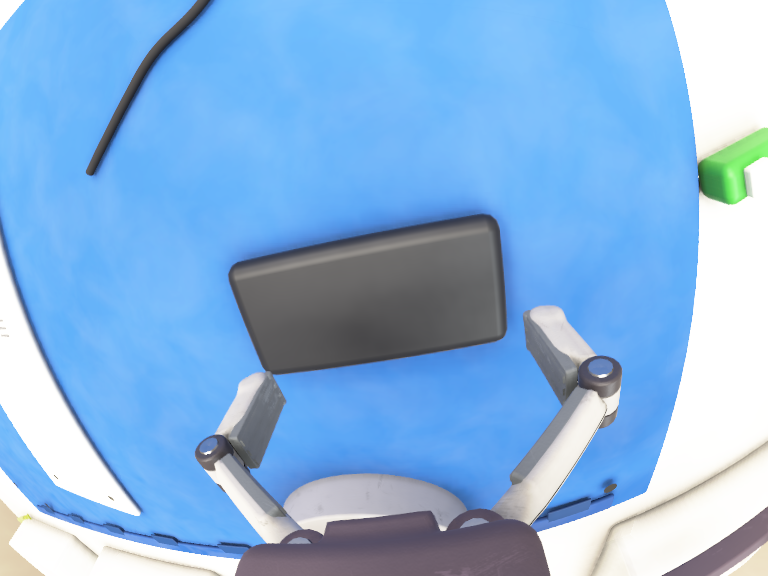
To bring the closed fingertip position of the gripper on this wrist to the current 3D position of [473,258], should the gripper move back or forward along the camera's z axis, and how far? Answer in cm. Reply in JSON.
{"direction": "forward", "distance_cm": 3.9}

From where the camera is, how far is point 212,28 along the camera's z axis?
13.7cm

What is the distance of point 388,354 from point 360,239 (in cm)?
6.2

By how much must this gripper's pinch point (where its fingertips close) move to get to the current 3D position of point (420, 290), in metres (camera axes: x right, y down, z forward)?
(0.013, -0.024, 0.046)

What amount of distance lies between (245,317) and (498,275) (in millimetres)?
130

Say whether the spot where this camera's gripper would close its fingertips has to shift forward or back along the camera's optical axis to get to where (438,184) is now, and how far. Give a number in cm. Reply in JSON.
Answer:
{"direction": "forward", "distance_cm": 4.1}

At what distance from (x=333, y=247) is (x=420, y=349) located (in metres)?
0.07

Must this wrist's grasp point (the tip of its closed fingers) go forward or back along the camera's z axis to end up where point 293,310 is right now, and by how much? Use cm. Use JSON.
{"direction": "forward", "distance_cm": 5.2}

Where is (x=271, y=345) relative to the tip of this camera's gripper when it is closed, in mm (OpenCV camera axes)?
(-65, 5, 61)

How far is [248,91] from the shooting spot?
0.15 meters

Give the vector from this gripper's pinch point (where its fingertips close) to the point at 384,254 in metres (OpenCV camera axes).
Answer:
(-0.004, -0.041, 0.039)

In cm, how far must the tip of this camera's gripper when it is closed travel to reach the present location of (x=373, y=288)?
5.3

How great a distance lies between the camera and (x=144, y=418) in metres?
0.24

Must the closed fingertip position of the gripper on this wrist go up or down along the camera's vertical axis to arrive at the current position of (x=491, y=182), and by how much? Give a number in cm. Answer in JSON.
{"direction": "up", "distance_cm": 7.7}

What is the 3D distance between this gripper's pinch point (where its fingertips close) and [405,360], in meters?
0.08

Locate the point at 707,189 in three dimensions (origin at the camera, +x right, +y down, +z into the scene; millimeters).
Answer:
(199, -61, 156)

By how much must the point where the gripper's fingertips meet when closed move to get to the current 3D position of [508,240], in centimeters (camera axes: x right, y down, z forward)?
(5.9, -5.0, 5.1)

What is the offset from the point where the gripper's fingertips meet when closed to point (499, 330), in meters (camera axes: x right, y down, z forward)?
(0.055, -0.004, 0.054)

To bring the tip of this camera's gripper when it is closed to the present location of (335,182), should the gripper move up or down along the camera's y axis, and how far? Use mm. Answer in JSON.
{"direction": "up", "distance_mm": 76}

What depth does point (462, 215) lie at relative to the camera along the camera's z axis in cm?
17.4
